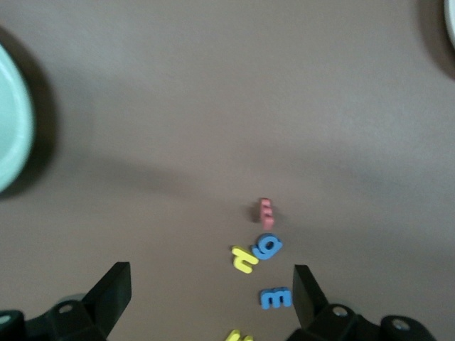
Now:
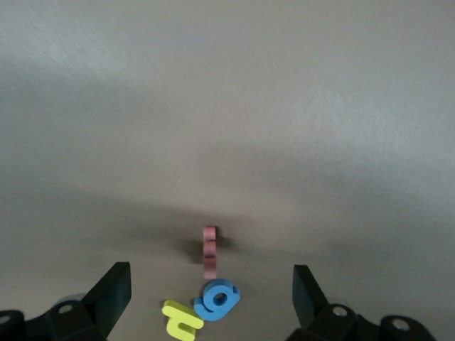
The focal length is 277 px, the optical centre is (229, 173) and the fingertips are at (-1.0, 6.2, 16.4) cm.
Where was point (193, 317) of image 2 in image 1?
[251, 257]
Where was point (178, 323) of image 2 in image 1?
[242, 260]
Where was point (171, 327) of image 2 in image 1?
[237, 262]
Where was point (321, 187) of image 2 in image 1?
[337, 176]
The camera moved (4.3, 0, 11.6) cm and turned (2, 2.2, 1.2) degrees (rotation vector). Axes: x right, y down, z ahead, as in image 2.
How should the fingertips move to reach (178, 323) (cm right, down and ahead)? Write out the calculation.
Match in image 1: (242, 260)
Lens distortion: small
Corrected for the turn = (242, 260) rotated by (-2, -2.2, -1.2) degrees = (233, 270)
Parallax in x = 233 − 178 = 55 px
Pixels from centre = 233 − 229 = 4 px
Depth = (focal length × move right − pixels from centre × move ahead) ÷ parallax = (277 × 4.3 − 4 × 11.6) ÷ 55 = (1191.1 − 46.4) ÷ 55 = 1144.7 ÷ 55 = 20.8 cm
Right of the camera ≈ -3.9 cm
Down from the camera ≈ 11.5 cm
From the fingertips = (right, down, depth) − fingertips = (-3.9, 11.5, 20.8) − (-1.0, 6.2, 16.4) = (-2.9, 5.3, 4.4) cm
Between the fingers? no
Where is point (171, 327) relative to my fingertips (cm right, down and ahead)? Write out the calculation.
Match in image 1: (237, 262)
Lens distortion: small
Corrected for the turn = (237, 262) rotated by (-2, -2.2, -1.2) degrees = (228, 273)
Parallax in x = 228 − 171 = 57 px
Pixels from centre = 228 − 229 = -1 px
Depth = (focal length × move right − pixels from centre × move ahead) ÷ parallax = (277 × 4.3 − (-1) × 11.6) ÷ 57 = (1191.1 − (-11.6)) ÷ 57 = 1202.7 ÷ 57 = 21.1 cm
Right of the camera ≈ -4.5 cm
Down from the camera ≈ 11.9 cm
From the fingertips = (right, down, depth) − fingertips = (-4.5, 11.9, 21.1) − (-1.0, 6.2, 16.4) = (-3.5, 5.7, 4.7) cm
Between the fingers? no
